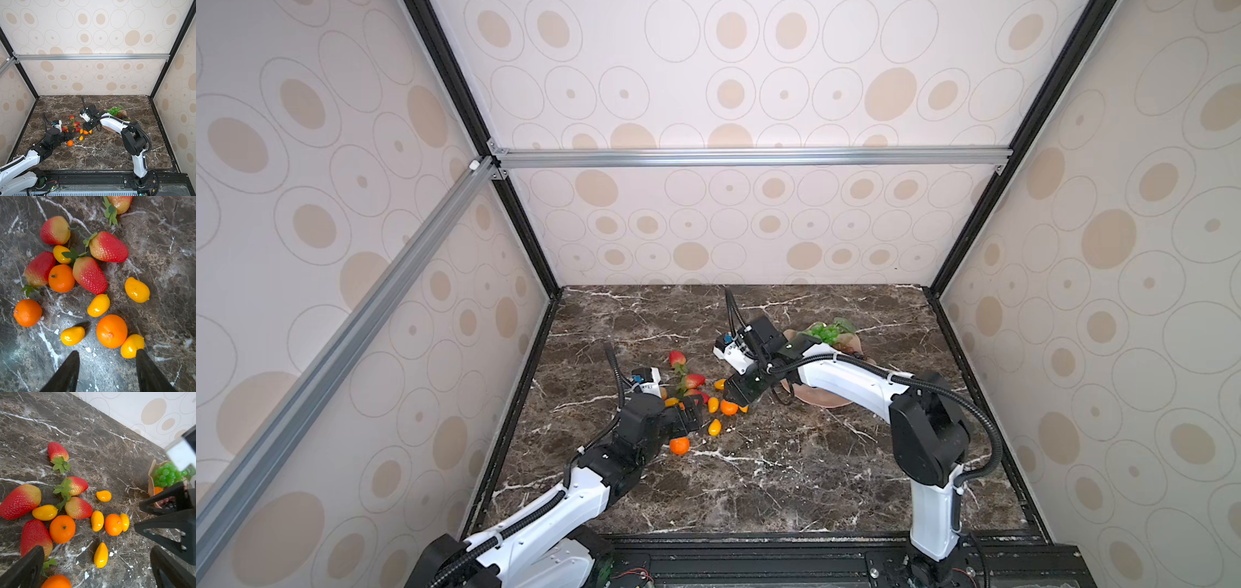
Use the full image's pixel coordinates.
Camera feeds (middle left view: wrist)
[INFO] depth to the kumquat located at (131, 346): 14.8 cm.
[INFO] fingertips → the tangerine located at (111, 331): 5.0 cm.
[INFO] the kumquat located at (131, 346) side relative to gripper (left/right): Right.
